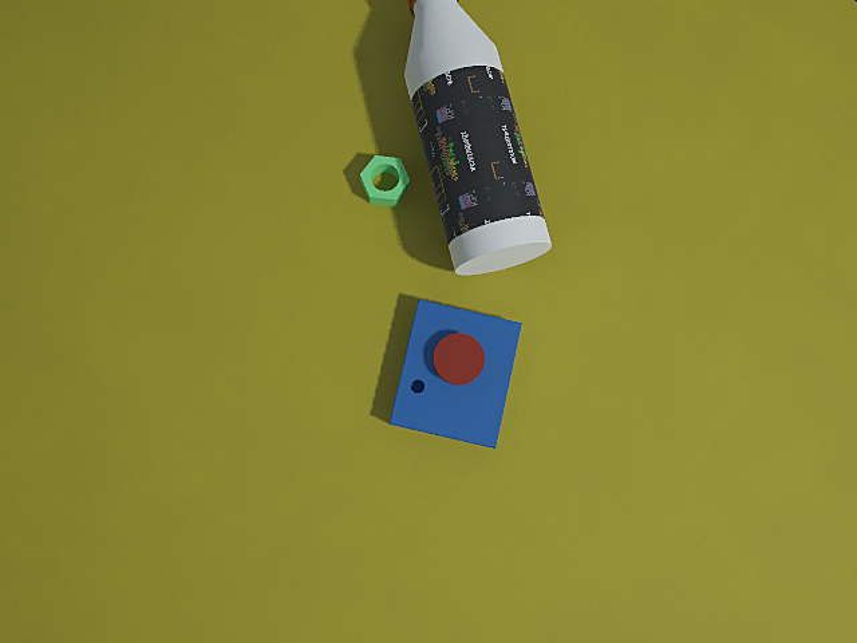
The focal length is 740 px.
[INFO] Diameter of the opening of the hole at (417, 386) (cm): 0.8 cm
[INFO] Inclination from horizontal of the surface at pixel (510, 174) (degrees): 23 degrees
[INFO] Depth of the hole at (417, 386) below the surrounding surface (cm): 0.8 cm
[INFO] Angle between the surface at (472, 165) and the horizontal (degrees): 18 degrees
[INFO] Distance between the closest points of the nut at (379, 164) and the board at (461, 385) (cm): 6.1 cm
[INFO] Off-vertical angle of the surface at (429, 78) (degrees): 49 degrees
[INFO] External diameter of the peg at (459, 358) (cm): 2.9 cm
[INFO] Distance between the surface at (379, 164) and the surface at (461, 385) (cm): 13.8 cm
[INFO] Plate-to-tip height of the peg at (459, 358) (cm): 0.7 cm
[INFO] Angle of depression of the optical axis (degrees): 81 degrees
